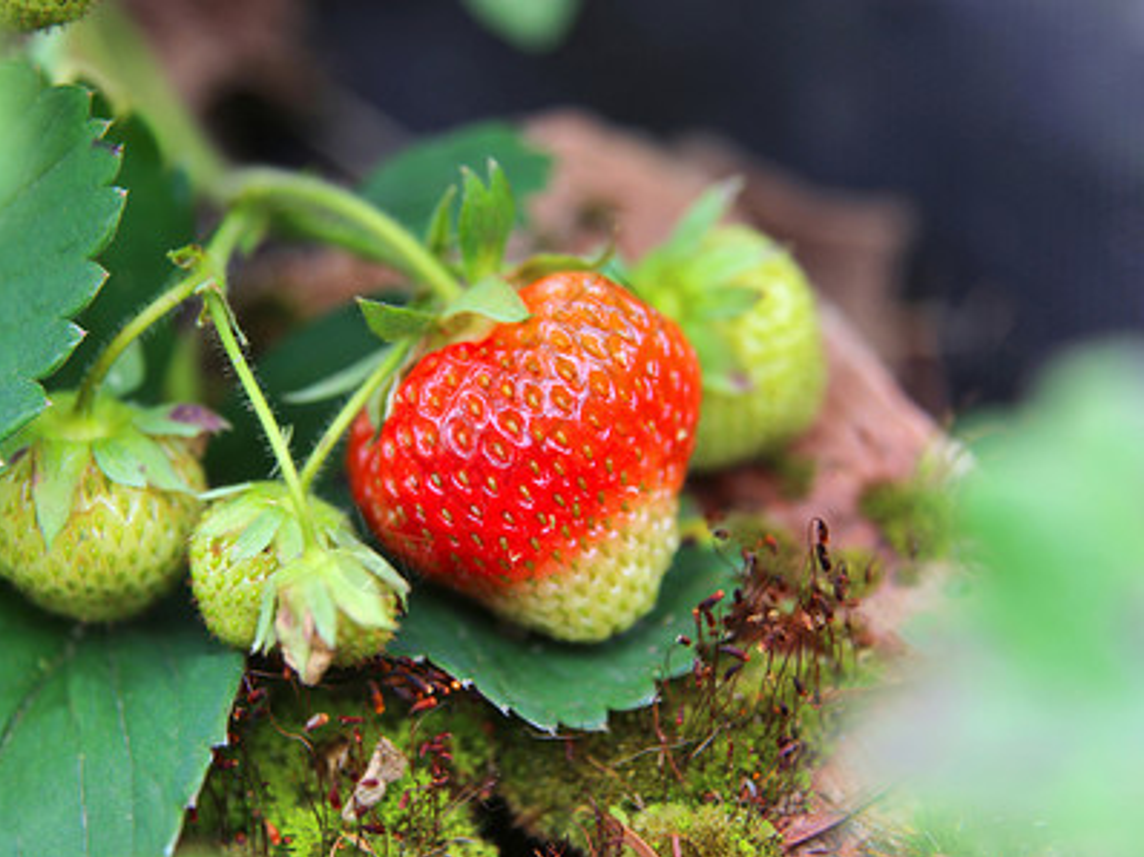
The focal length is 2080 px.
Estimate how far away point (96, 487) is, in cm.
17.8
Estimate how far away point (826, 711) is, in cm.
18.5
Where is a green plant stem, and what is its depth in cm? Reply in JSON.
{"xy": [349, 214], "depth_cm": 19.9}
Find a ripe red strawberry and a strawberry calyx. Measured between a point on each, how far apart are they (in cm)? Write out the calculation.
Ripe red strawberry: pixel (541, 458), depth ≈ 17.8 cm
Strawberry calyx: pixel (104, 450), depth ≈ 17.9 cm
Gap in the image plane ≈ 3.8 cm
Depth gap = 17.9 - 17.8 = 0.1 cm
Straight-line distance = √(gap in the image plane² + depth gap²) = √(3.8² + 0.1²) = 3.8 cm
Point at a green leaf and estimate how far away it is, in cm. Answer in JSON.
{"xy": [556, 662], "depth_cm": 18.8}
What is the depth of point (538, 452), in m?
0.18
